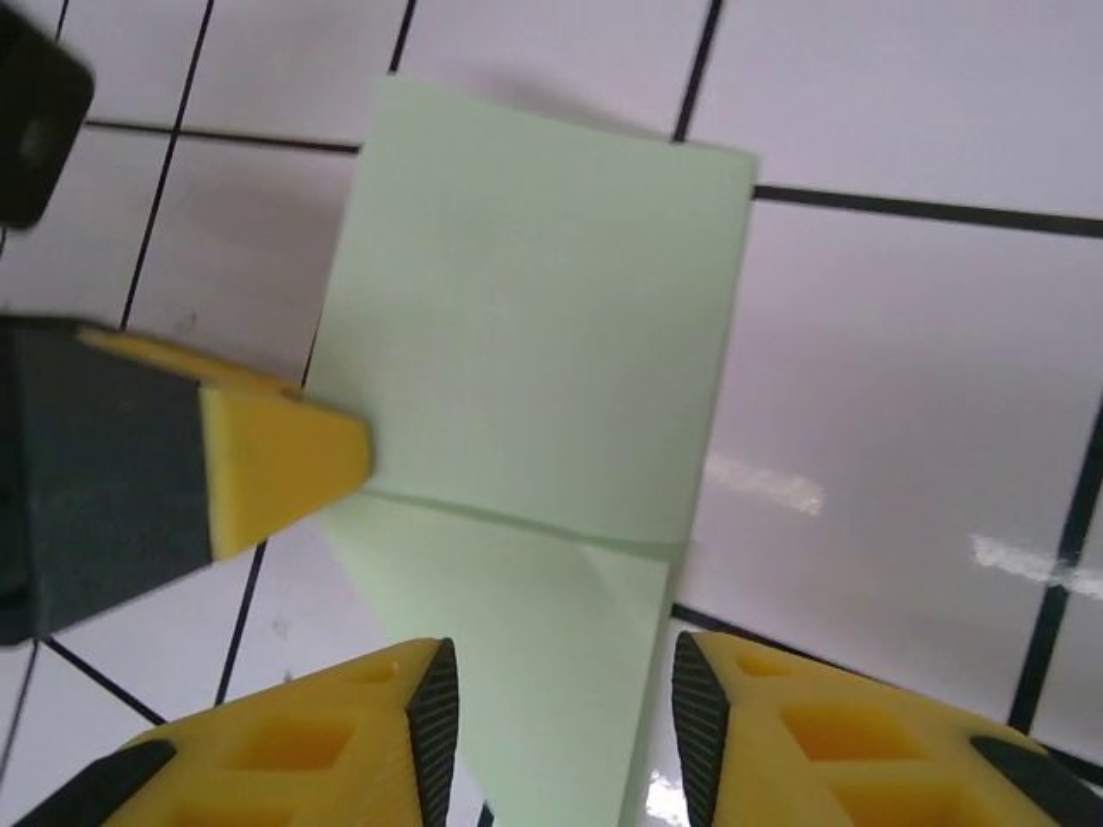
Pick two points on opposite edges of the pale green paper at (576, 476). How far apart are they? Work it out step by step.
True span ≈ 7.8 cm
Edges: (375, 438), (695, 499)
Span in the image = √((695 − 375)² + (499 − 438)²) = 326 px
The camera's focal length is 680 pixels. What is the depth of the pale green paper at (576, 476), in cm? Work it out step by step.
Distance from the camera = focal length × true span / span in the image = 680 × 7.8 / 326 = 16.3 cm
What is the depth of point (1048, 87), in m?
0.138
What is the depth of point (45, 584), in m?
0.125
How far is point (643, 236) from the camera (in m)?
0.172
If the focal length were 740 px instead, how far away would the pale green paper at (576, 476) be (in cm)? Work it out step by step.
Distance from the camera = focal length × true span / span in the image = 740 × 7.8 / 326 = 17.7 cm
